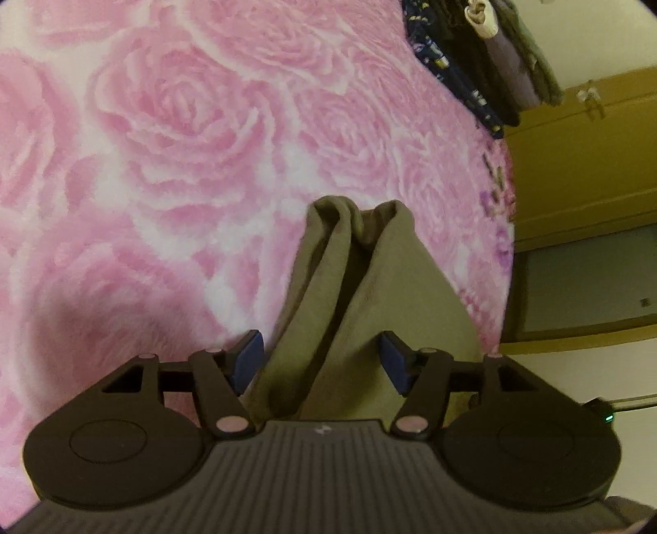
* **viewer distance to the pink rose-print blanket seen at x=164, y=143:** 13.9 cm
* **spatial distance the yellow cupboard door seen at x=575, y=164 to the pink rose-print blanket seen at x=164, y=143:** 176.9 cm
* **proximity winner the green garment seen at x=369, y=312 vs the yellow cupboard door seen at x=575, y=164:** the green garment
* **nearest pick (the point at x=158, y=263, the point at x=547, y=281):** the point at x=158, y=263
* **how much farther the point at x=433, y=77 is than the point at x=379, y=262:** 25.1 cm
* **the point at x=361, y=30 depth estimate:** 30.1 cm
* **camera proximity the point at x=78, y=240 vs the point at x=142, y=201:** the point at x=78, y=240
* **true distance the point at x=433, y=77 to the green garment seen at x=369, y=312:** 45.1 cm
